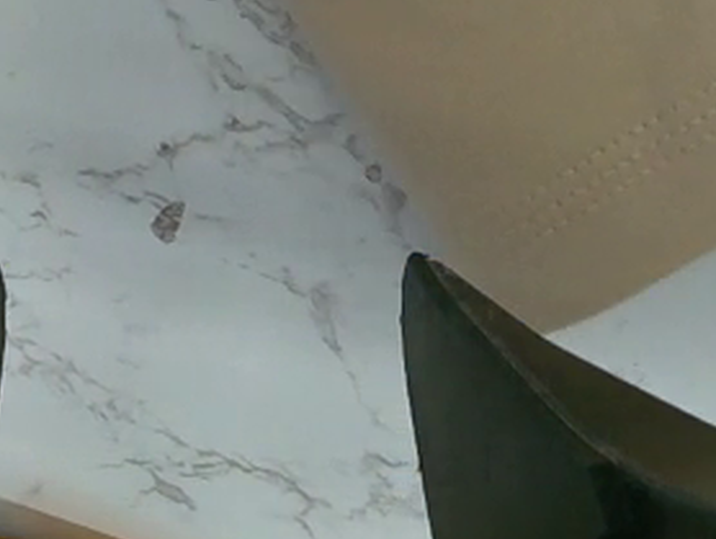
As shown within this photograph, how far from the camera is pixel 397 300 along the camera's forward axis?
20.4cm

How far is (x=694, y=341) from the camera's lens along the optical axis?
195 millimetres

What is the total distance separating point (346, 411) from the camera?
0.722 feet

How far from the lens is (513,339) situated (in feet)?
0.38

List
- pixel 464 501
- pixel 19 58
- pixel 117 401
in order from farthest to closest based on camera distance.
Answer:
pixel 117 401, pixel 19 58, pixel 464 501

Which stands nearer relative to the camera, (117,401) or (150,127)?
(150,127)

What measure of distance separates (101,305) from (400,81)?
8.6 centimetres

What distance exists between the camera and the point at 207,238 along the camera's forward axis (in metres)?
0.21

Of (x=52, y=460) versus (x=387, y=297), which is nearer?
(x=387, y=297)

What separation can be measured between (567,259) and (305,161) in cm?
5.1

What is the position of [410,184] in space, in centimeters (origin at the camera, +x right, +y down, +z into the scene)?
(0.9, -1.6, 19.1)

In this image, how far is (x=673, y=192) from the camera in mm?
182

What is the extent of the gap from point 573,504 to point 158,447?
166 millimetres

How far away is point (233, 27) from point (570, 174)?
0.07 m

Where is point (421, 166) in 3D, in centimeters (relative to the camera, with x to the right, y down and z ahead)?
(1.1, -1.9, 18.9)

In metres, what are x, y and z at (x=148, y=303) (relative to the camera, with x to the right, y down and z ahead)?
(-0.046, 0.007, 0.218)

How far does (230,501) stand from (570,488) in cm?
16.5

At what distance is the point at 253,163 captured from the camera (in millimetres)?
196

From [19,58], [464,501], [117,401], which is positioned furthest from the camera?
[117,401]

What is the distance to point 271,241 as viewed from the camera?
0.20m

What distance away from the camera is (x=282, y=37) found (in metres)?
0.18

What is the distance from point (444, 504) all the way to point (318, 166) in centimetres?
8.1
